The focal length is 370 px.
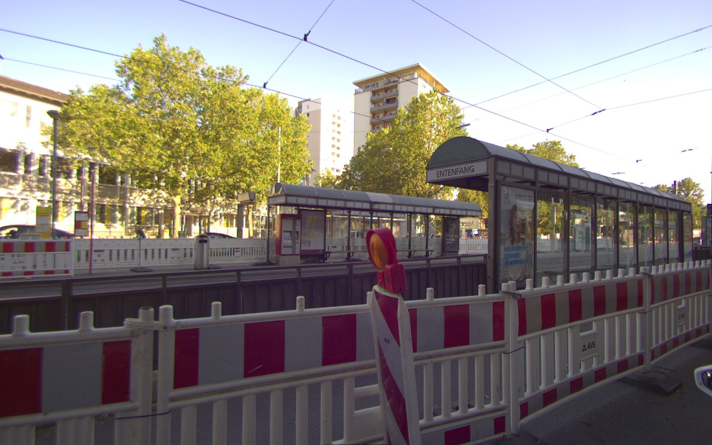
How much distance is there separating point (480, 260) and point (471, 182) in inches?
115

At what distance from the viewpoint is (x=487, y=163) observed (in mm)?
6402

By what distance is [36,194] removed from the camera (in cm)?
3082

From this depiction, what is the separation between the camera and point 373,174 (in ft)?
198

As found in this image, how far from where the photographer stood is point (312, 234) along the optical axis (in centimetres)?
1572

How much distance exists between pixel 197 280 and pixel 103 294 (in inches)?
102

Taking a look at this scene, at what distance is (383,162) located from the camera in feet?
164

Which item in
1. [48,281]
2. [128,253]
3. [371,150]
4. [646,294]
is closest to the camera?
[48,281]

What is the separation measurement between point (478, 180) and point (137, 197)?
39.2m

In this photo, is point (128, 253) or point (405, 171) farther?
point (405, 171)

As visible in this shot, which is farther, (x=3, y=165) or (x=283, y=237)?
(x=3, y=165)

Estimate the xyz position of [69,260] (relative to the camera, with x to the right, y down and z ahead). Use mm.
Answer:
(-8754, 1028, 11065)

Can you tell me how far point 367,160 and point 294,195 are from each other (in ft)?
129

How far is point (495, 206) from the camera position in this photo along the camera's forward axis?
6.39m

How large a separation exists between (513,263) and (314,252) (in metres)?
10.3

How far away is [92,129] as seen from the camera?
84.1ft

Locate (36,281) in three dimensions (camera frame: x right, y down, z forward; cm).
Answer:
(-254, 43, 289)

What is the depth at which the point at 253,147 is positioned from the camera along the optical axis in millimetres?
37604

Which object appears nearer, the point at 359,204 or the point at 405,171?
the point at 359,204

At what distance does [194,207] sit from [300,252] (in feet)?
100

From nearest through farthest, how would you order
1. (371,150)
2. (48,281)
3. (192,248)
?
(48,281) < (192,248) < (371,150)

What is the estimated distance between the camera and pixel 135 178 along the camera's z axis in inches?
1242

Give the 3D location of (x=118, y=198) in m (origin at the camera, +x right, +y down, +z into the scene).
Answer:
(-22.70, -2.39, 34.55)
